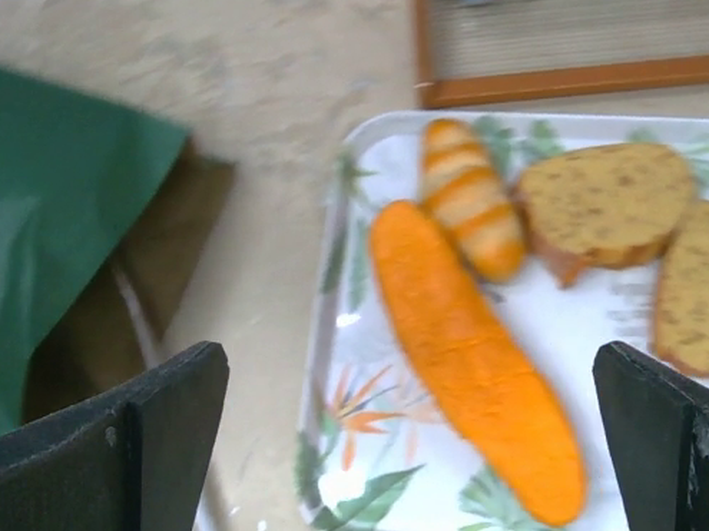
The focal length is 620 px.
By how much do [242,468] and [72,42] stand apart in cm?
40.7

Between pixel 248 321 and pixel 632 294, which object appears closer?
pixel 632 294

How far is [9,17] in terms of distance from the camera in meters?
0.602

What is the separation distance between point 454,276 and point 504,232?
0.046m

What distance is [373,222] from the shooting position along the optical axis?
1.375ft

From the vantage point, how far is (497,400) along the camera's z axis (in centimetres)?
35.9

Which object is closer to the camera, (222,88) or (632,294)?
(632,294)

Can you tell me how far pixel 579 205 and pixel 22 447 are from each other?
0.375 m

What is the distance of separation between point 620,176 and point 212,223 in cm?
29.9

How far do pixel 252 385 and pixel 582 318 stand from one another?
23.1cm

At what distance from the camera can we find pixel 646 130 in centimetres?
43.3

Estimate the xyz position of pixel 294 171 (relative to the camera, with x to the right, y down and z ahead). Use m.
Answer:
(-0.045, -0.073, 0.490)

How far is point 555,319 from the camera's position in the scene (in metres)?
0.404

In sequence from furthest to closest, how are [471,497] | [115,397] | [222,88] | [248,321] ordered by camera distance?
[222,88] > [248,321] > [471,497] > [115,397]

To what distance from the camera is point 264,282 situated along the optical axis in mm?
463

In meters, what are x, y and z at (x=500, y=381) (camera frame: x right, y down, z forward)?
(0.088, 0.069, 0.362)

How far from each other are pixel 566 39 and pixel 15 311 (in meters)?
0.431

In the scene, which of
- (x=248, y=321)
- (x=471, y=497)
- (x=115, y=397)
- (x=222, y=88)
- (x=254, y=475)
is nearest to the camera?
(x=115, y=397)

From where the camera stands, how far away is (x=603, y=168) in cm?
40.8

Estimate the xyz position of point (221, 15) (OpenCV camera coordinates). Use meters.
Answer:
(-0.114, -0.217, 0.557)

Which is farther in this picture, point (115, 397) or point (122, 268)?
point (122, 268)

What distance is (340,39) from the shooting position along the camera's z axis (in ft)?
1.721

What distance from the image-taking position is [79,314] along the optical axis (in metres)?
0.458
